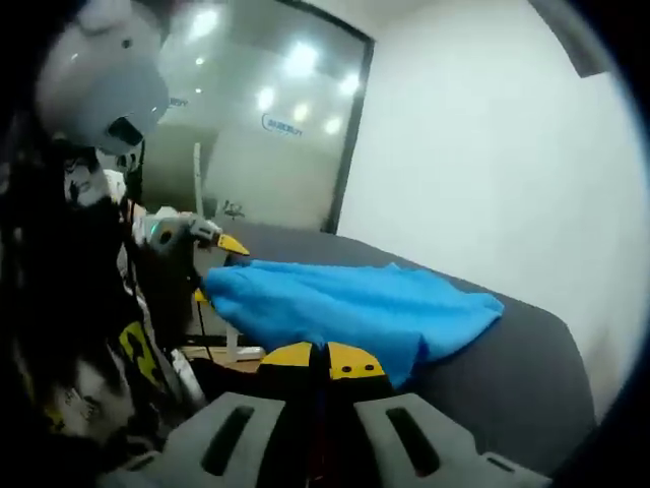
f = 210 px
From the viewpoint of this photo, the spot at <374, 74> is 1077 mm away.
The distance between the lens and the spot at <194, 279> is 304 mm.
The depth of the spot at <284, 194> is 1136 mm.
